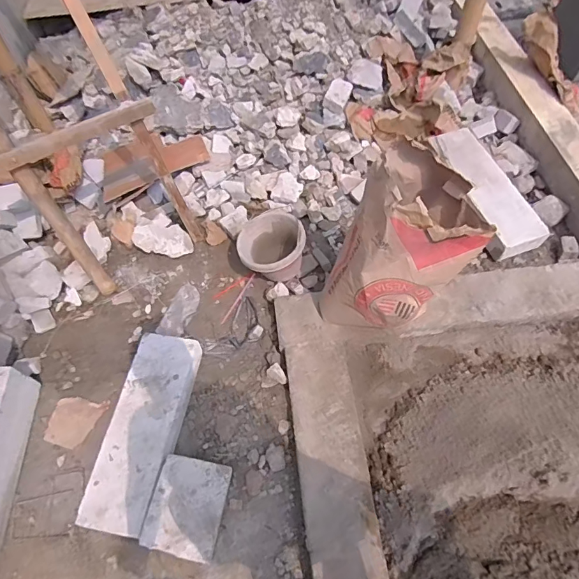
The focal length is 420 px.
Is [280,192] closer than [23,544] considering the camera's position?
No

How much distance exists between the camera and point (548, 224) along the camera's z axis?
1684 mm

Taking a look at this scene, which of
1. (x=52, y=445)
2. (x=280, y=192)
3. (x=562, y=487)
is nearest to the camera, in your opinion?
(x=562, y=487)

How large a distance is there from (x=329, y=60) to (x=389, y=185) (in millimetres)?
1361

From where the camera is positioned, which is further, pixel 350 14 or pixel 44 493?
pixel 350 14

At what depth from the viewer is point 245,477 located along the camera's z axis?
131.0 cm

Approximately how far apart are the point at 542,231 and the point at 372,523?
120.8 cm

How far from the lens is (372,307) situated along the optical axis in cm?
127.5

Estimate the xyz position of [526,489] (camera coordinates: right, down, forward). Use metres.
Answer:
(0.651, 0.549, 1.164)

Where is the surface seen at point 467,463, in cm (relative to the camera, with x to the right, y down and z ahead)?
(50.0, 49.0, 119.4)

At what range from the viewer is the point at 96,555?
1227 mm

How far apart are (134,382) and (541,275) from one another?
1476 mm

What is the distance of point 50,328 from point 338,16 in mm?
2043

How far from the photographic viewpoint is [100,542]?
1242 mm

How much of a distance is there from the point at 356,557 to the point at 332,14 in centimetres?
239.6

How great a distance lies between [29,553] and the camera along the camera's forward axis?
1226 millimetres

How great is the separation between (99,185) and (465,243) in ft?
4.978

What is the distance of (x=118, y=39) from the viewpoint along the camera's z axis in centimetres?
213.9

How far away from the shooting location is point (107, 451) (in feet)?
4.223

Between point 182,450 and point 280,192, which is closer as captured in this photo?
point 182,450

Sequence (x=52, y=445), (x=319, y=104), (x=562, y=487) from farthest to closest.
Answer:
(x=319, y=104) > (x=52, y=445) > (x=562, y=487)

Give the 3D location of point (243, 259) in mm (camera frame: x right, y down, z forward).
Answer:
(-164, -109, 1528)

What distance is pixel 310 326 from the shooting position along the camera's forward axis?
1.479 metres
